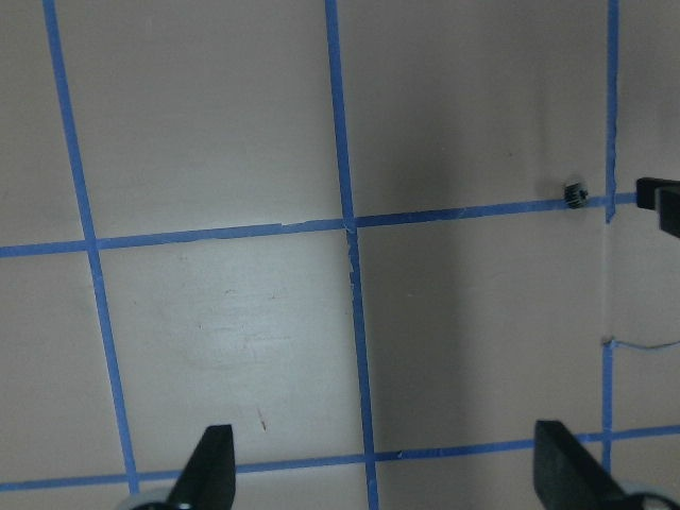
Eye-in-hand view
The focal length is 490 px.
> From the camera, how far is the surface at x=462, y=114? Give it in cm.
44.2 cm.
> From the camera, how far is the surface at x=322, y=362? Give it in cm.
48.4 cm.
> From the camera, how far is the surface at x=630, y=181? Give it in cm.
45.5 cm.
